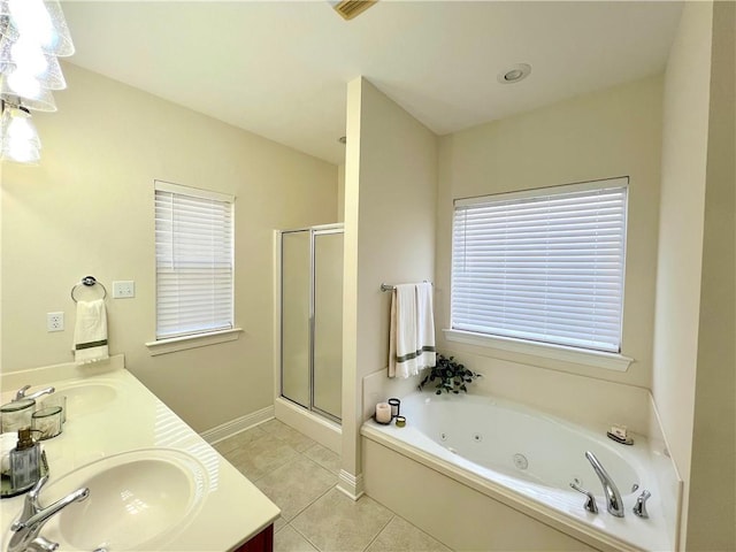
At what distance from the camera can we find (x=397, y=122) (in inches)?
83.4

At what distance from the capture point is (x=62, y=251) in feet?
5.53

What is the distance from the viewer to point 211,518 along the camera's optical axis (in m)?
0.81

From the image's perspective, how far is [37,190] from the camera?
1.59 m

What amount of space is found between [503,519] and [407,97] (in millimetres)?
2491

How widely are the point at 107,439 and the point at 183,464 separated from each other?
401mm

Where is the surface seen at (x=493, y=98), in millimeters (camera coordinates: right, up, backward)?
(862, 1216, -2010)

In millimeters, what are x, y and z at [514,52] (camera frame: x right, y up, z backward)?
(786, 1199, -1574)

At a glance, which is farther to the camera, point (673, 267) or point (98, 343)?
point (98, 343)

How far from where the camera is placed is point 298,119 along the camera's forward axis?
2314 mm

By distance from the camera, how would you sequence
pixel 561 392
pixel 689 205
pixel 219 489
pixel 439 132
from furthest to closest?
pixel 439 132 > pixel 561 392 > pixel 689 205 > pixel 219 489

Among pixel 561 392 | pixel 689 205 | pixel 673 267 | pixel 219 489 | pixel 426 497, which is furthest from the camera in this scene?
pixel 561 392

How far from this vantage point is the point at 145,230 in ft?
6.55

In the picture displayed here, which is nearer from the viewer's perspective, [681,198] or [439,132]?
[681,198]

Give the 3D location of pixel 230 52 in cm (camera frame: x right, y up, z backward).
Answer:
(-75, 122, -160)

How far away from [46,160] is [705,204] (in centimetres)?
293

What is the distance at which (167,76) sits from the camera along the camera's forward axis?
5.96 ft

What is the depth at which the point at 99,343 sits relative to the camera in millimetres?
1762

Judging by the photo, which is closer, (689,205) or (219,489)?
(219,489)

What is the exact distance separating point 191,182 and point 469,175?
2179 mm

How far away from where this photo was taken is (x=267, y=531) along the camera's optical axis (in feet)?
2.77

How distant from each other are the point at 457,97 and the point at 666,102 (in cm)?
114

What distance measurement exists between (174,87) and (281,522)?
109 inches
